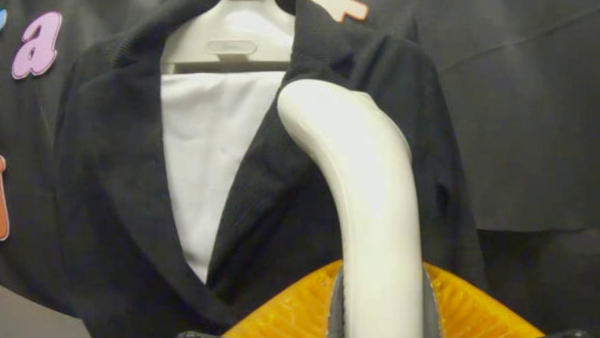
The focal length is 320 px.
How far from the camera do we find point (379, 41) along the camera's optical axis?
286 millimetres

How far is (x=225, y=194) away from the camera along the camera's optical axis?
0.258 m

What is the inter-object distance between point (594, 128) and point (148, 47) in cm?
55.5

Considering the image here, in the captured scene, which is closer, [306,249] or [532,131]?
[306,249]

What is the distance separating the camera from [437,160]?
0.879ft

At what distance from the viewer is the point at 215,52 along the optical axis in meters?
0.283

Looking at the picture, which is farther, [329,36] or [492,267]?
[492,267]

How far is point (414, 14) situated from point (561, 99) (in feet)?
2.161

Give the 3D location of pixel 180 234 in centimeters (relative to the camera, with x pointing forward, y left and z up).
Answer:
(24.7, 10.1, -6.2)

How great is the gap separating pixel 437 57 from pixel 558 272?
2.063ft

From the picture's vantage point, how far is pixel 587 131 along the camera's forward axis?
31.4cm

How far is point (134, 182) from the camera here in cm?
23.6

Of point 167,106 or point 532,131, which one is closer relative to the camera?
point 167,106

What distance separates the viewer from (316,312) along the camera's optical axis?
0.104 m

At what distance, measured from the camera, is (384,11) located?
0.843m

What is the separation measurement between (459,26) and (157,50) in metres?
0.648

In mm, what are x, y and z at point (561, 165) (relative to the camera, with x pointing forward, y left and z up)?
(364, -381, -6)
